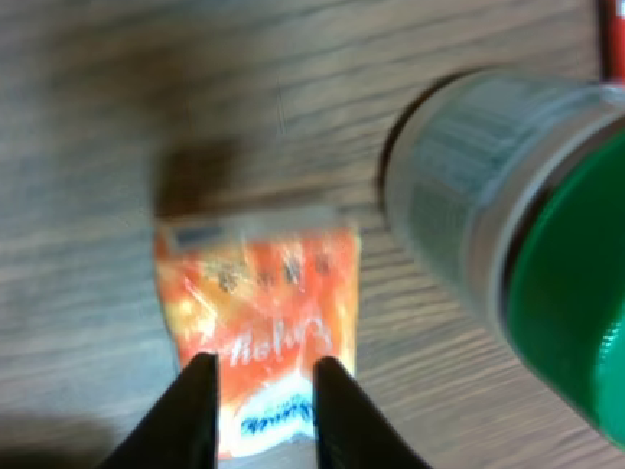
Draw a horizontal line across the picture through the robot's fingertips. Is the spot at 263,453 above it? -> No
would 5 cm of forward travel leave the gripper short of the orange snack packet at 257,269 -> No
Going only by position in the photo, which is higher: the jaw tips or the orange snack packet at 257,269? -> The orange snack packet at 257,269
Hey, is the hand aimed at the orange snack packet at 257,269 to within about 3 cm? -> Yes
